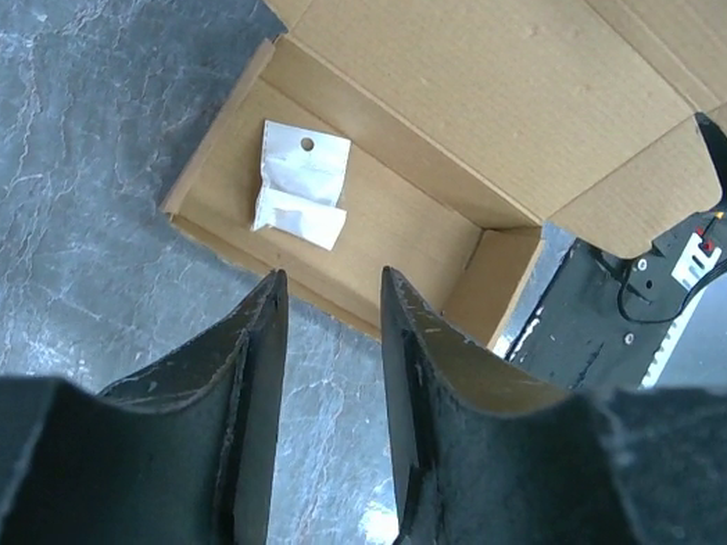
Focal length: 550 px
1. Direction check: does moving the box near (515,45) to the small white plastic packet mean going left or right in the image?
Left.
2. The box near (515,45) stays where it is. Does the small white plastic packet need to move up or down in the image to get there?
Up.
